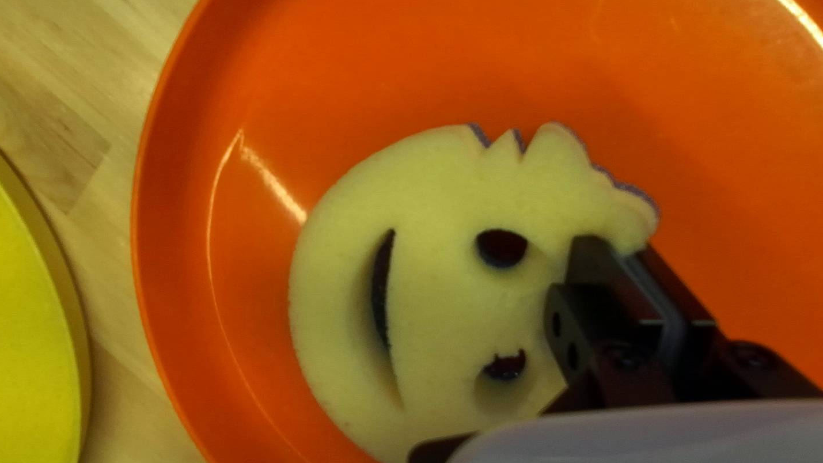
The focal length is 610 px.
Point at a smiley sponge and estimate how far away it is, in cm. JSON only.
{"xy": [440, 229], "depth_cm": 16.1}
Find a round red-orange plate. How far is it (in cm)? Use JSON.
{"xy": [717, 65], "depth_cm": 17.2}
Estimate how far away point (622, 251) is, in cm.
14.2
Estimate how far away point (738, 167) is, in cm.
18.0
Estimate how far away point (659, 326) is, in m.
0.115
